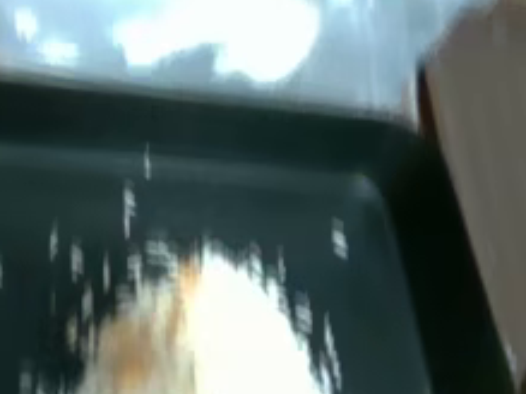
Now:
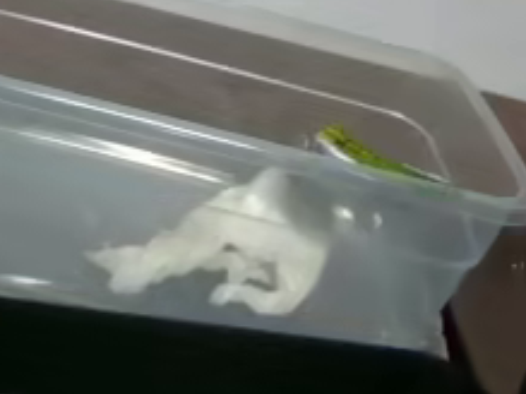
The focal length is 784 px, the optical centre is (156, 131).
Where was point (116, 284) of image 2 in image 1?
[131, 58]
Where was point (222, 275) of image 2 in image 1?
[223, 46]
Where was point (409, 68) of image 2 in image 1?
out of view
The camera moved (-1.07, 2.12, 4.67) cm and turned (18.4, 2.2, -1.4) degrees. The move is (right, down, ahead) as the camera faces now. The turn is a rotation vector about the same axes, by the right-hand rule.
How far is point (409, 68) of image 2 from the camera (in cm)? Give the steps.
In image 1: out of view, so can't triangulate
Depth by eye: about 38.1 cm
